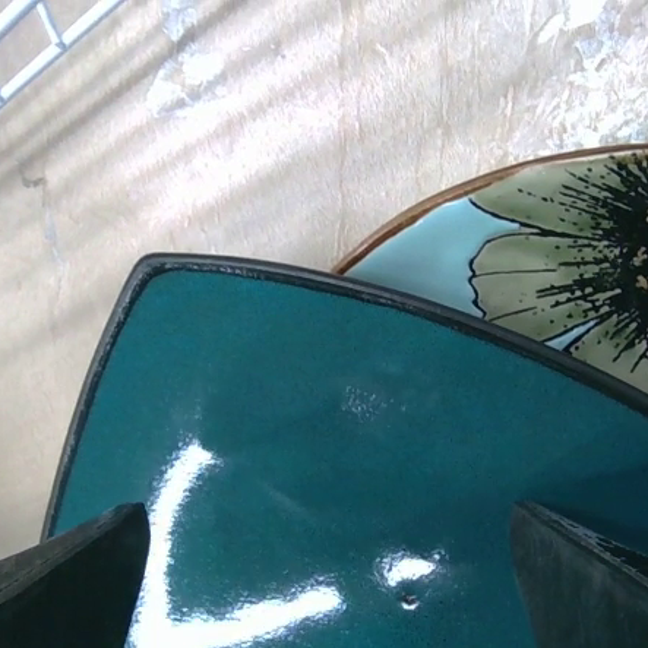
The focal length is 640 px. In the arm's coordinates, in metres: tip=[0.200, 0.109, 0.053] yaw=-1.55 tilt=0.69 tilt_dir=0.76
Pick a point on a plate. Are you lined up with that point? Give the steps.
Plate: pixel (329, 423)
Spot straight below the gripper: (343, 498)
Error right in the image ≈ -0.004 m
Error up in the image ≈ 0.019 m
Image right, in the arm's axes = (cos(yaw), sin(yaw)) = (cos(-1.55), sin(-1.55)) = (0.021, -1.000)
Image up, in the arm's axes = (-sin(yaw), cos(yaw)) = (1.000, 0.021)
Move = error right * image right + error up * image up = -0.004 * (0.021, -1.000) + 0.019 * (1.000, 0.021) = (0.019, 0.004) m
Goal = tip + move = (0.200, 0.109) + (0.019, 0.004) = (0.219, 0.113) m
Distance to move = sqrt(0.019^2 + 0.004^2) = 0.019 m
Lined up (within 0.02 m)? 0.019 < 0.02, so yes
